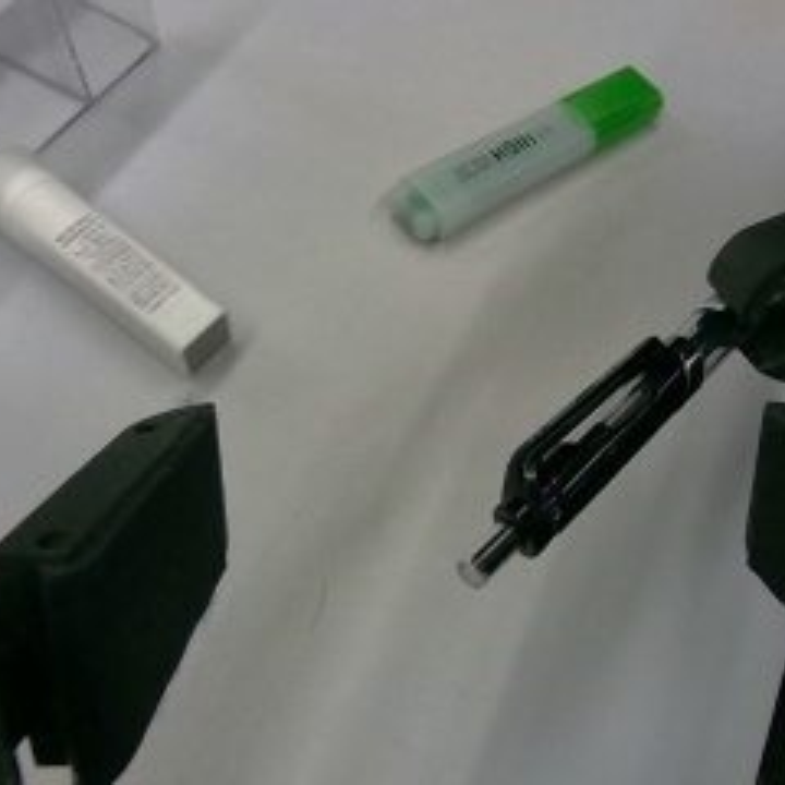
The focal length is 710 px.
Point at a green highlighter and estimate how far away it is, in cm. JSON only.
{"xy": [511, 158], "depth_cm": 25.2}
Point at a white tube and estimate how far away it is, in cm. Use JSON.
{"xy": [31, 204], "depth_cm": 21.0}
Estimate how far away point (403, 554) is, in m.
0.201
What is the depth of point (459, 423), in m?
0.221
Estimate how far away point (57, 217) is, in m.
0.209
